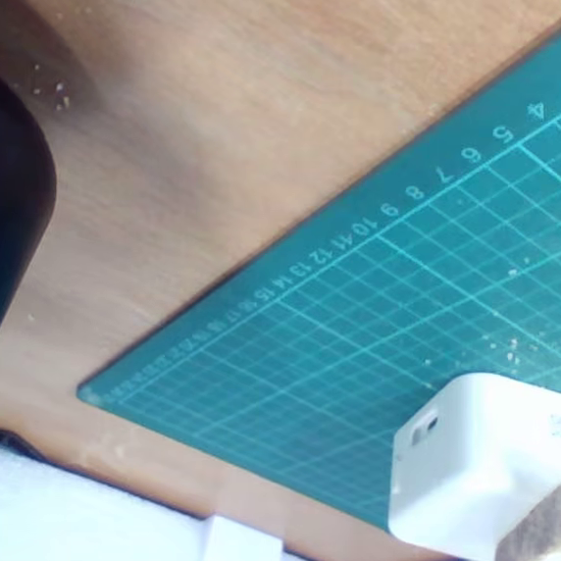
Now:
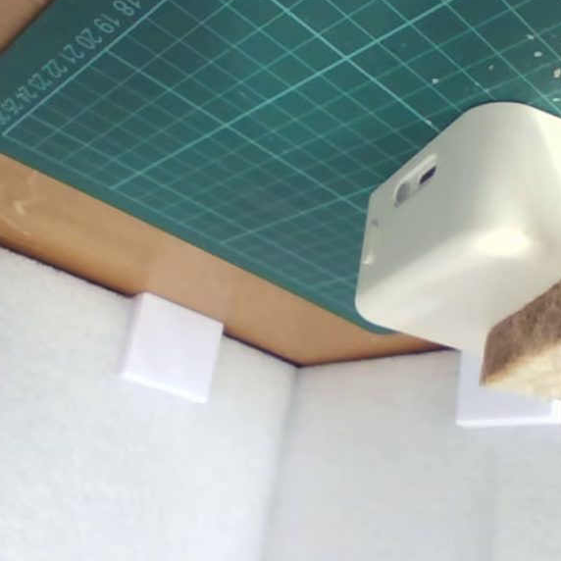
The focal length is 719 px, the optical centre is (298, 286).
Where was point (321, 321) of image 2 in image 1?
[367, 534]
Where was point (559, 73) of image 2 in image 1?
[511, 355]
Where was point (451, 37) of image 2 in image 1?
[433, 338]
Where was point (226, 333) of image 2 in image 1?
[285, 549]
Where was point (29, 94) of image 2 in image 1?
[142, 377]
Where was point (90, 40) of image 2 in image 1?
[189, 345]
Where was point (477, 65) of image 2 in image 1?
[454, 351]
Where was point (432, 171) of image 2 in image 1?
[435, 420]
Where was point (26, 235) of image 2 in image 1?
[122, 472]
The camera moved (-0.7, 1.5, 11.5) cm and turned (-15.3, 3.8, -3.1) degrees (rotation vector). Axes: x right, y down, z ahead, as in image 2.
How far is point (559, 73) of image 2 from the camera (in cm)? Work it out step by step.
Match in image 1: (511, 355)
Lens distortion: small
Corrected for the turn = (511, 355) rotated by (15.3, -3.8, 3.1) degrees = (463, 172)
Parallax in y = 172 - 73 = 99 px
Pixels from centre = 172 - 286 = -114 px
Depth = (focal length · move down - pixels from centre · move ahead) / parallax = (719 · 1.5 - (-114) · 11.5) / 99 = (1078.5 - (-1311)) / 99 = 2389.5 / 99 = 24.1 cm
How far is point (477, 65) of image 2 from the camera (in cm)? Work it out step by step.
Match in image 1: (454, 351)
Lens distortion: small
Corrected for the turn = (454, 351) rotated by (15.3, -3.8, 3.1) degrees = (407, 165)
Parallax in y = 165 - 65 = 100 px
Pixels from centre = 165 - 286 = -121 px
Depth = (focal length · move down - pixels from centre · move ahead) / parallax = (719 · 1.5 - (-121) · 11.5) / 100 = (1078.5 - (-1391.5)) / 100 = 2470 / 100 = 24.7 cm
